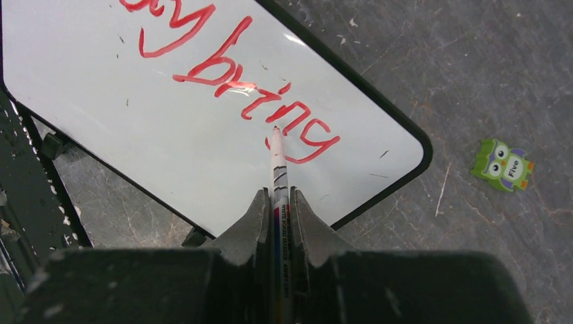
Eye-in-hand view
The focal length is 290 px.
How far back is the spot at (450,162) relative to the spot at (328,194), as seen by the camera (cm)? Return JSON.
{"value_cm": 14.6}
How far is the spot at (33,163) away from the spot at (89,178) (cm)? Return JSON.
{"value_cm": 5.1}
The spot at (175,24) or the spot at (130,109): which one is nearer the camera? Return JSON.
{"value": "spot at (175,24)"}
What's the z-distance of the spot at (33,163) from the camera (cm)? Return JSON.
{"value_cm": 28.0}
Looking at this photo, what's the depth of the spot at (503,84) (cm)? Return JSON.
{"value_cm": 37.8}
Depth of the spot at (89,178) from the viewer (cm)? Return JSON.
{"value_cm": 29.0}
